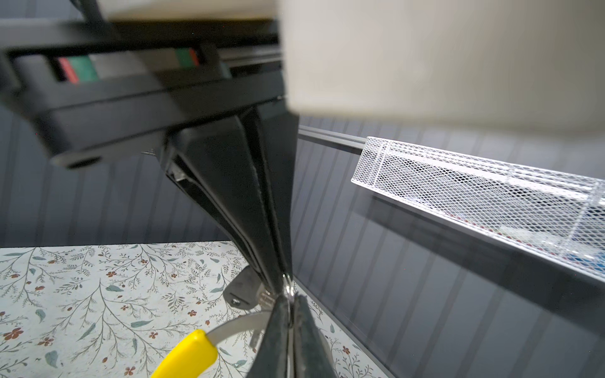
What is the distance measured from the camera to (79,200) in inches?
21.82

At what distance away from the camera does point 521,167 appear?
0.35 meters

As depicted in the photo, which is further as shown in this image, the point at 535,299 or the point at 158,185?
the point at 158,185

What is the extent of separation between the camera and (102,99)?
0.05 metres

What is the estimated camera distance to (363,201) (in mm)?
610

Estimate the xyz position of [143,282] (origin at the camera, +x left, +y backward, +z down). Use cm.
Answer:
(34.1, -48.8, 21.1)

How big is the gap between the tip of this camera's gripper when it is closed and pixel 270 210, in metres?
0.04

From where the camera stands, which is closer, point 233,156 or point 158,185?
point 233,156

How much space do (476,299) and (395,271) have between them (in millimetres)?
152

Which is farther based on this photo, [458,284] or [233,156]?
[458,284]

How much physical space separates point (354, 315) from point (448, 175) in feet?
1.36

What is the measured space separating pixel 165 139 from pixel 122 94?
0.050 ft

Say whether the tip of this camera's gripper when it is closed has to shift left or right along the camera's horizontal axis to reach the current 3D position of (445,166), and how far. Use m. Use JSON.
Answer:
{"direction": "right", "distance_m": 0.308}

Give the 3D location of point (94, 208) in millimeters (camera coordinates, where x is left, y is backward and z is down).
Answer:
(536, -576, 61)

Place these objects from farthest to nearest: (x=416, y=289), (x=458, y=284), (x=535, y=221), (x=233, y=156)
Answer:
(x=416, y=289)
(x=458, y=284)
(x=535, y=221)
(x=233, y=156)

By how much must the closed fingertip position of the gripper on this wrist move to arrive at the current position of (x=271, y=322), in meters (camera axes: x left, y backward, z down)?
(0.006, 0.020, -0.005)

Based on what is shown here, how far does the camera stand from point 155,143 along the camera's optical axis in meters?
0.07

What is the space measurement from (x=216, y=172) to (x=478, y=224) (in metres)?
0.42

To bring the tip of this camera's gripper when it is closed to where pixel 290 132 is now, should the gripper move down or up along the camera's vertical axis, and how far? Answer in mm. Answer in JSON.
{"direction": "up", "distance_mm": 70}

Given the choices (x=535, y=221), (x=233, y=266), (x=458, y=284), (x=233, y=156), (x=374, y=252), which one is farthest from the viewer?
(x=233, y=266)

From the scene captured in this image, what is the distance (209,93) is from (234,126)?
0.01 m

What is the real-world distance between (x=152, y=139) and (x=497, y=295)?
1.879ft

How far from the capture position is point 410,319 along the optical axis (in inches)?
19.22

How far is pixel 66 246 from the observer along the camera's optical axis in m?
0.51

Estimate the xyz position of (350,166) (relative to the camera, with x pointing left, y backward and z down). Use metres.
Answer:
(-0.183, -0.655, -0.053)

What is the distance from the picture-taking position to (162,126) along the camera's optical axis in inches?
2.25

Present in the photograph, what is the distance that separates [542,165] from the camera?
1.221ft
